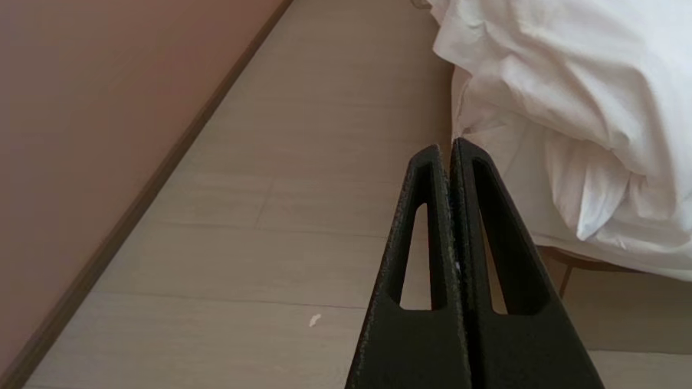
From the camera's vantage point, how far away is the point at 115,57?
1.054 metres

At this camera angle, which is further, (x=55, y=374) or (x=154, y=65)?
(x=154, y=65)

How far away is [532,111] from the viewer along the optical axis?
472mm

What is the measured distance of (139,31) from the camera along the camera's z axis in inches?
44.56

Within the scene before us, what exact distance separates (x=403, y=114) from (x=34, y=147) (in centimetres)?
93.5

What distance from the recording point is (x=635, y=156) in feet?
1.330

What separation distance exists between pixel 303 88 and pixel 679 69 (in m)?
1.330

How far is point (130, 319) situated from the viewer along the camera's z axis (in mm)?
961

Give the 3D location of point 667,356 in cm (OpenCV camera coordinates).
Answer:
(56.1, 28.5, 81.7)

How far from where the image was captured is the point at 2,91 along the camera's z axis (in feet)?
2.612

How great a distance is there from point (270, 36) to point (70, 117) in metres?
1.143

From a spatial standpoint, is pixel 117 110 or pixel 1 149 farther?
pixel 117 110

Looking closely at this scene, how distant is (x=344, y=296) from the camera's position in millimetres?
968

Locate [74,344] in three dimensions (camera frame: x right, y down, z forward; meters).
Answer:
(-0.467, 0.260, 0.927)

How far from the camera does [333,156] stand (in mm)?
1326

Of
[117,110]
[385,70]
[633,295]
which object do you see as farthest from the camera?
[385,70]

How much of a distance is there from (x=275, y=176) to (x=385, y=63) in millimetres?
731

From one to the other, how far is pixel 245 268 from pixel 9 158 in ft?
1.419

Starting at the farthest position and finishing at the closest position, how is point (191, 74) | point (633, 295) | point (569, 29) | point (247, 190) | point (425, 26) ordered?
1. point (425, 26)
2. point (191, 74)
3. point (247, 190)
4. point (633, 295)
5. point (569, 29)

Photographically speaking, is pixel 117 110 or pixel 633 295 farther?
pixel 117 110

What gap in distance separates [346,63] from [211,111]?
0.523m

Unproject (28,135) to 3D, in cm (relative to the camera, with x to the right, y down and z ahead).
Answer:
(-50.2, -9.6, 85.2)

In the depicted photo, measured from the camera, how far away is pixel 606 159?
1.457ft
